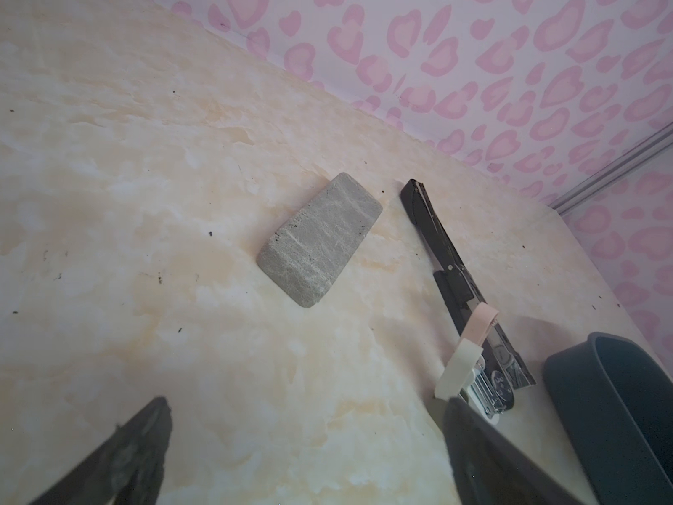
the grey speckled stone-like block seen at (304, 256) depth from viewpoint (inches): 9
